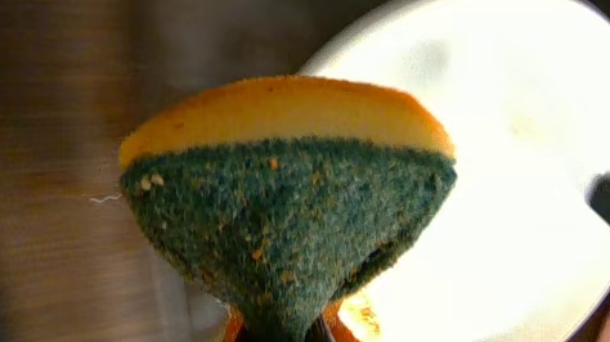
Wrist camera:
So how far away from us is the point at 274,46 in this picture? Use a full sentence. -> Seen from the camera, the point at 274,46 lies at a depth of 0.147 m.
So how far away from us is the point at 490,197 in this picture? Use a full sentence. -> Seen from the camera, the point at 490,197 lies at a depth of 0.196 m.
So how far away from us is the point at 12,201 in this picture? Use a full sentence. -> Seen from the camera, the point at 12,201 lies at a depth of 0.138 m.
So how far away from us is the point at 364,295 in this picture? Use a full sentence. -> Seen from the camera, the point at 364,295 lies at a depth of 0.193 m.
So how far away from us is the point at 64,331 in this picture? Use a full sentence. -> Seen from the camera, the point at 64,331 lies at a depth of 0.158 m.
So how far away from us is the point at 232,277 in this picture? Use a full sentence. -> Seen from the camera, the point at 232,277 lies at a depth of 0.087 m.
